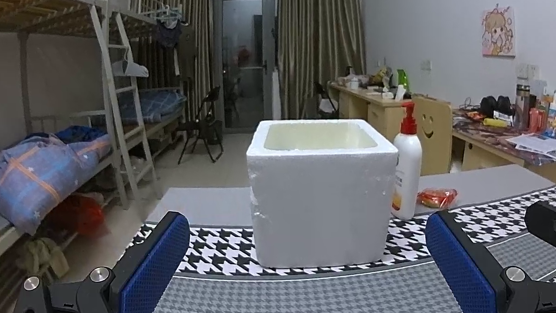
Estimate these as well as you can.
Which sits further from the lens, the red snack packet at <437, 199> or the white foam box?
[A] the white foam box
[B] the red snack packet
[B]
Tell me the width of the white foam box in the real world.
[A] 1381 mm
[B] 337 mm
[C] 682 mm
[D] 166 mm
[D]
